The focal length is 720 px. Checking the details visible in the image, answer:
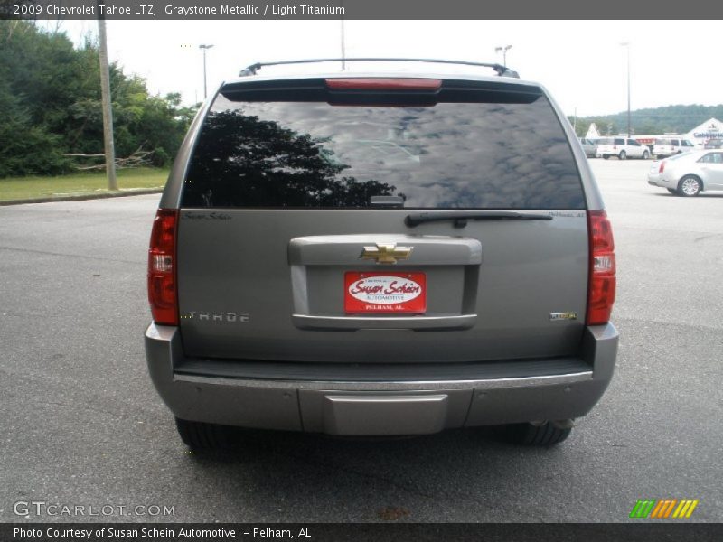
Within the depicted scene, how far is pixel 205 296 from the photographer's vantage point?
119 inches

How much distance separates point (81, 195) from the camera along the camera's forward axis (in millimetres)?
21234

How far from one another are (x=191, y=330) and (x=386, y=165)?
1.08m

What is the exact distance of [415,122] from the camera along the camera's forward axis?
3.09 meters

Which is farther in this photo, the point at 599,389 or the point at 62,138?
the point at 62,138

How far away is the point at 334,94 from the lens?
10.2ft

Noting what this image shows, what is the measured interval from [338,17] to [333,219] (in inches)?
1430

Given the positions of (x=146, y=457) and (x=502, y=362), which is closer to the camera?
(x=502, y=362)

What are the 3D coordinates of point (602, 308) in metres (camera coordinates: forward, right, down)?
(3.11, 1.04, 0.16)

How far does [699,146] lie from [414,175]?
64677mm

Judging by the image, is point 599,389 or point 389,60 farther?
point 389,60

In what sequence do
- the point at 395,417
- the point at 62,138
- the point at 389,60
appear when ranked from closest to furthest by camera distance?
1. the point at 395,417
2. the point at 389,60
3. the point at 62,138

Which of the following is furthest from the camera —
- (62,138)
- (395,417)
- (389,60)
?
(62,138)

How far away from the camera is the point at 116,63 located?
40594mm

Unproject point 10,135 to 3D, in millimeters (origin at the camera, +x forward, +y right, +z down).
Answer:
(31688, -15470, -5953)

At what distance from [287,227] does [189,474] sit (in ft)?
4.65

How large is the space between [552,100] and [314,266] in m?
1.33

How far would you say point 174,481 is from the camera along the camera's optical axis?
3.43m

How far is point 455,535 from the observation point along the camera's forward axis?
297 centimetres

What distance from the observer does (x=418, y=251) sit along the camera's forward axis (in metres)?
2.91

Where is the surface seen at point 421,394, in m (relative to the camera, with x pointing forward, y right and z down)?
(2.86, 0.24, 0.49)

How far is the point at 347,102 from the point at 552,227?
103 centimetres

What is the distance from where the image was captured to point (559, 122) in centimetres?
321
